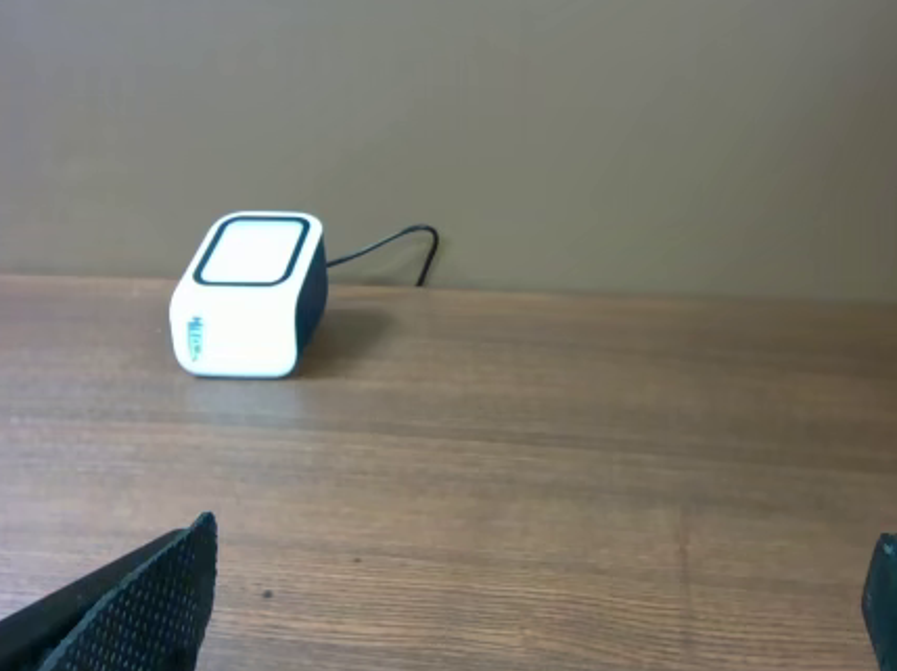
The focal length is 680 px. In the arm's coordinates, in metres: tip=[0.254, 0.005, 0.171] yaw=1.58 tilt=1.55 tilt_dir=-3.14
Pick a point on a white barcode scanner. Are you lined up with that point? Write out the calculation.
White barcode scanner: at (249, 293)
Where the gripper would land, going straight down: below the picture
Error right in the picture ≈ -0.201 m
Error up in the picture ≈ 0.363 m
Picture right, in the arm's axes = (cos(yaw), sin(yaw)) = (cos(1.58), sin(1.58)) = (-0.009, 1.000)
Picture up, in the arm's axes = (-sin(yaw), cos(yaw)) = (-1.000, -0.009)
Move = error right × picture right + error up × picture up = -0.201 × (-0.009, 1.000) + 0.363 × (-1.000, -0.009) = (-0.361, -0.204) m
New position = tip + move = (0.254, 0.005) + (-0.361, -0.204) = (-0.107, -0.199) m
Distance to move = √((-0.361)² + (-0.204)²) = 0.415 m
Lined up (within 0.02 m)? 0.415 ≥ 0.02, so no
